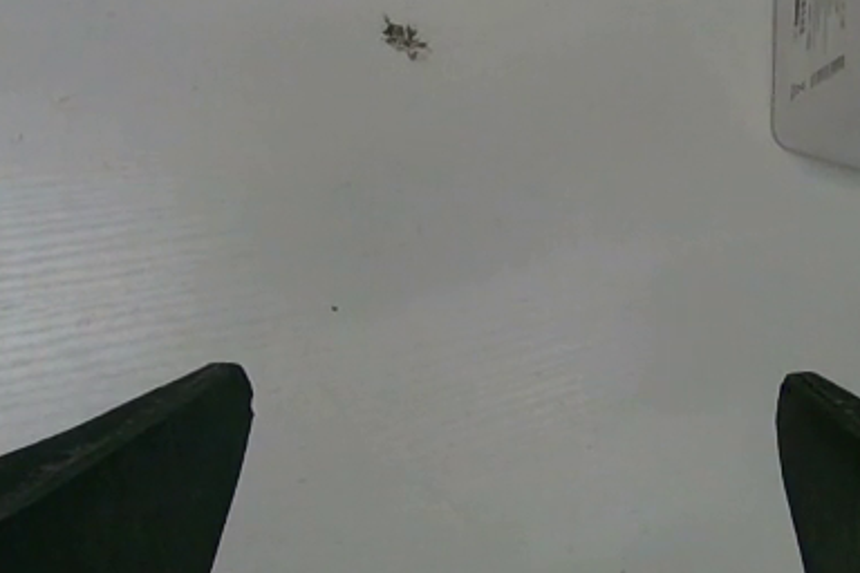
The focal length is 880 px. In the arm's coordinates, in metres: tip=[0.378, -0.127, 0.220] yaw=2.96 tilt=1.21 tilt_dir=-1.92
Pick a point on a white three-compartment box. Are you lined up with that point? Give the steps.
White three-compartment box: at (827, 25)
Going straight down, the gripper lands at: (319, 473)
Gap right in the picture ≈ 0.210 m
Gap up in the picture ≈ 0.208 m
Picture right, in the arm's axes = (cos(yaw), sin(yaw)) = (cos(2.96), sin(2.96)) = (-0.984, 0.181)
Picture up, in the arm's axes = (-sin(yaw), cos(yaw)) = (-0.181, -0.984)
Move = gap right × picture right + gap up × picture up = 0.210 × (-0.984, 0.181) + 0.208 × (-0.181, -0.984) = (-0.244, -0.167) m
New position = tip + move = (0.378, -0.127) + (-0.244, -0.167) = (0.134, -0.294) m
Length of the move = √((-0.244)² + (-0.167)²) = 0.296 m
Lined up (within 0.02 m)? 0.296 ≥ 0.02, so no
